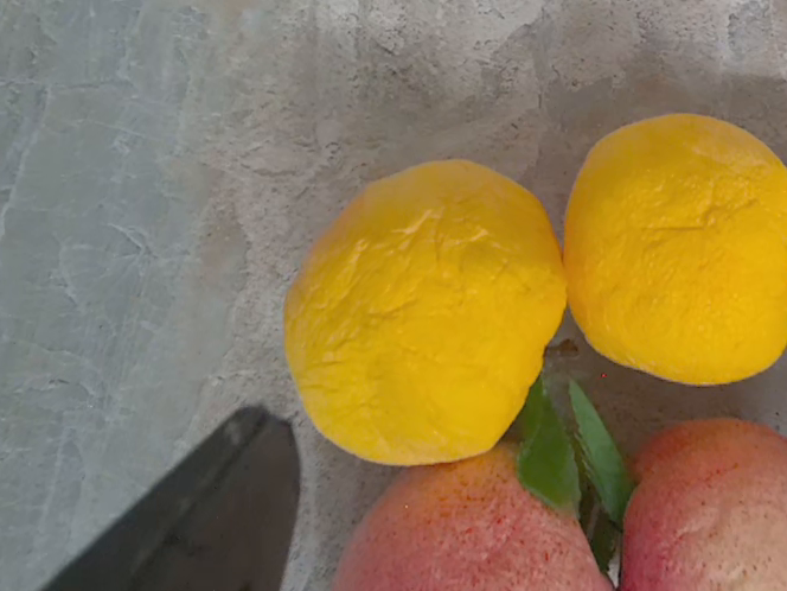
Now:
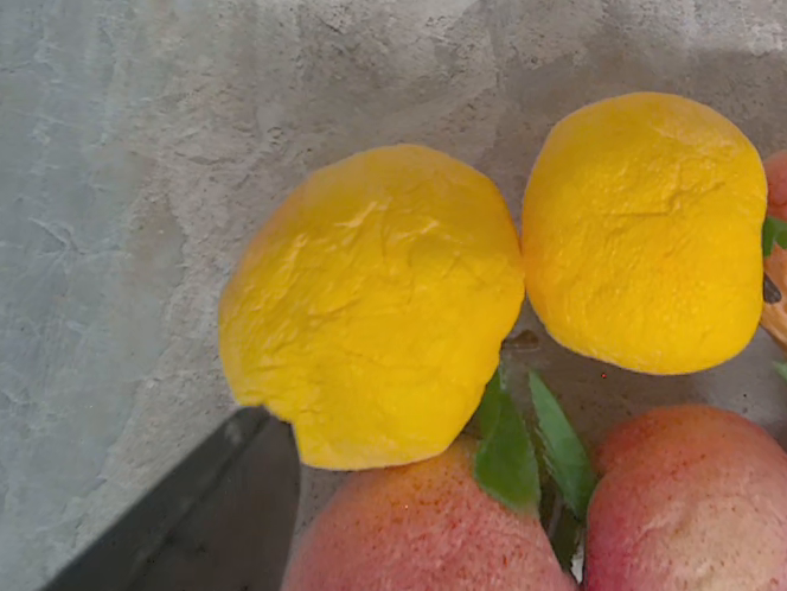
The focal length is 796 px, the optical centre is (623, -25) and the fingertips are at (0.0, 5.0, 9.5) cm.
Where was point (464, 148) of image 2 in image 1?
[508, 165]
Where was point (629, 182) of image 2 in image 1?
[666, 197]
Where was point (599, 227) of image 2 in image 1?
[637, 239]
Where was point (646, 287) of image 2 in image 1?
[682, 298]
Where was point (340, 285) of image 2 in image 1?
[398, 286]
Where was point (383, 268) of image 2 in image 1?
[437, 272]
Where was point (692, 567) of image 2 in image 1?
[726, 571]
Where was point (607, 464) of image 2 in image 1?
[643, 472]
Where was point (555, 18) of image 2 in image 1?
[594, 43]
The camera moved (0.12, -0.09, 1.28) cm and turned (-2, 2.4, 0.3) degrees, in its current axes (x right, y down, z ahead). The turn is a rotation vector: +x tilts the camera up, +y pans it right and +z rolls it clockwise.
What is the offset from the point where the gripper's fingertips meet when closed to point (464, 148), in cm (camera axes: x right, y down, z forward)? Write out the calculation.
Same point in image 1: (508, 165)
Lens distortion: small
Without the rotation = (508, 165) rotated by (2, -2.4, -0.3) degrees = (476, 138)
Shift in x = 476 - 464 = 12 px
Pixels from centre = 476 - 623 = -147 px
Depth = (focal length · move right - pixels from centre · move ahead) / shift = (796 · 0.12 - (-147) · 1.28) / 12 = (95.52 - (-188.16)) / 12 = 283.68 / 12 = 23.6 cm
Right of the camera ≈ -4.7 cm
Down from the camera ≈ 4.8 cm
From the fingertips = (right, down, depth) - fingertips = (-4.7, 4.8, 23.6) - (0.0, 5.0, 9.5) = (-4.7, -0.2, 14.1) cm
Between the fingers? no
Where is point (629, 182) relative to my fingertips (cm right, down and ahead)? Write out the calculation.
Same point in image 1: (666, 197)
Lens distortion: small, but non-square pixels can throw off triangulation
Depth by eye ≈ 19.4 cm
Right of the camera ≈ 0.2 cm
Down from the camera ≈ 4.7 cm
From the fingertips = (right, down, depth) - fingertips = (0.2, 4.7, 19.4) - (0.0, 5.0, 9.5) = (0.2, -0.3, 9.9) cm
Between the fingers? no
